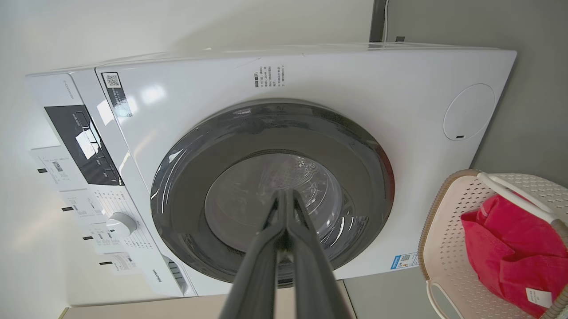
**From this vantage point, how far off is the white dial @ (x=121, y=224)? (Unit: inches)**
It's roughly 18.7 inches from the lens.

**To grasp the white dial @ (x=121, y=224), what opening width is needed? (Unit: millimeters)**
Around 56 millimeters, I'd say.

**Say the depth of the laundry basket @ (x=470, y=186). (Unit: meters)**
Looks like 0.414 meters.

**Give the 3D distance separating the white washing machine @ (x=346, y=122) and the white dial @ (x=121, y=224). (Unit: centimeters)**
~51.4 centimeters

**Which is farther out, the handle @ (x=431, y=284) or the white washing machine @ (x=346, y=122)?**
The handle is the farther one.

